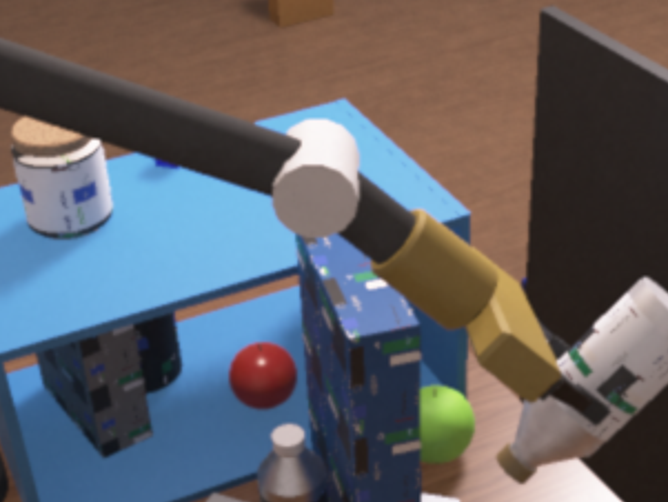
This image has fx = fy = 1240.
What's the distance between the jar @ (61, 181) and the bottle @ (611, 376)?
A: 59 centimeters
B: 31 centimeters
A: 59 centimeters
What's the distance between the spot at pixel (547, 169) and the box @ (365, 407)?
A: 80 centimeters
B: 164 centimeters
A: 80 centimeters
What's the distance between the spot at pixel (27, 325) and the spot at pixel (49, 380)?
A: 20 centimeters
B: 29 centimeters
C: 41 centimeters
B: 29 centimeters
What's the distance between the spot at pixel (260, 329) and the spot at pixel (265, 496)?
A: 76 centimeters
B: 38 centimeters
B: 38 centimeters
What's the distance between the spot at pixel (211, 212) and the spot at pixel (132, 449)?
A: 28 centimeters
B: 13 centimeters
A: 28 centimeters
How far off is the jar @ (61, 181) from whoever took this picture?
A: 120 centimeters
B: 63 centimeters
A: 120 centimeters
By what amount is the spot at pixel (132, 449) deeper than the bottle @ (611, 376)?
A: 71 centimeters
B: 47 centimeters
B: 47 centimeters
